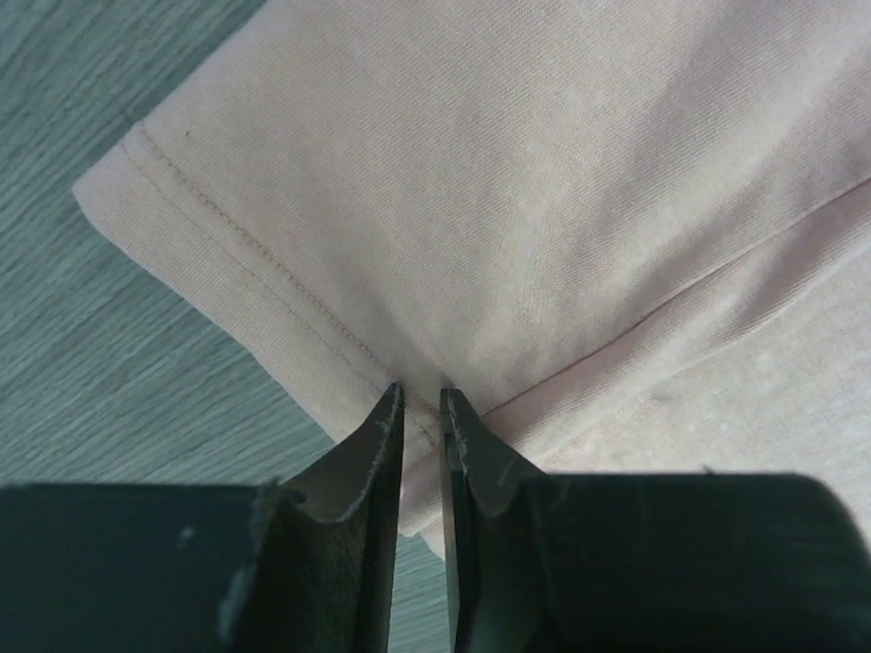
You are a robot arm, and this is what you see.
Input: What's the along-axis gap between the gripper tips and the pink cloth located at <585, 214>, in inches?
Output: 0.8 inches
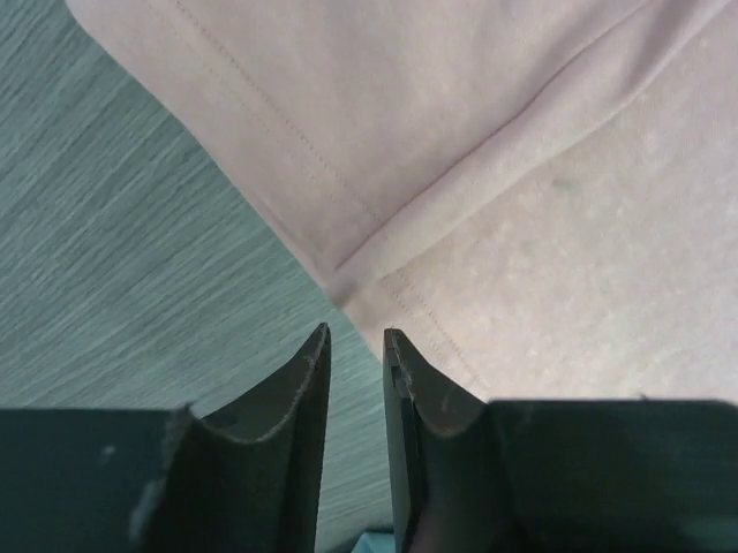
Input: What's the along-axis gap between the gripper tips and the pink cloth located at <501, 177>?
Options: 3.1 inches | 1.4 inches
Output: 1.4 inches
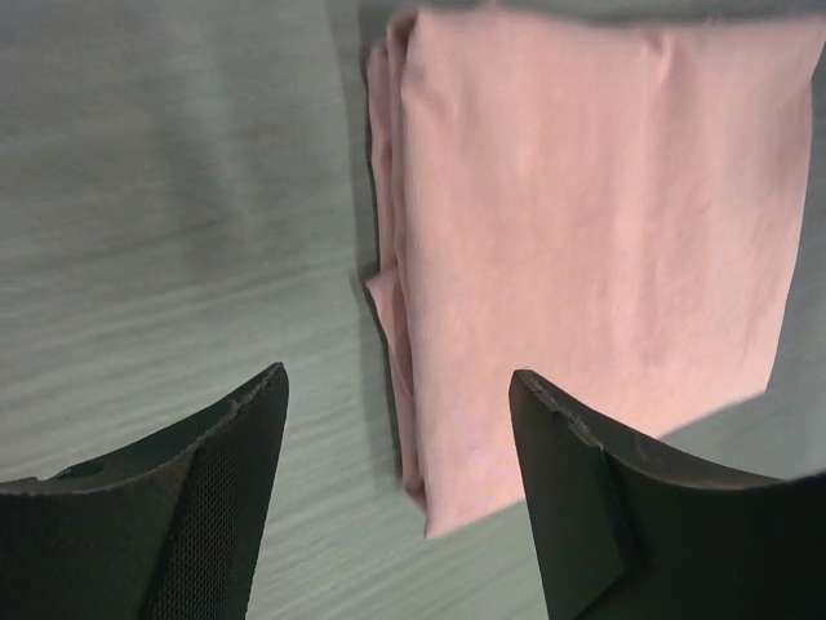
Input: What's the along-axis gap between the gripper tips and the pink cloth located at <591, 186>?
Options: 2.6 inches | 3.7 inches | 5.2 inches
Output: 3.7 inches
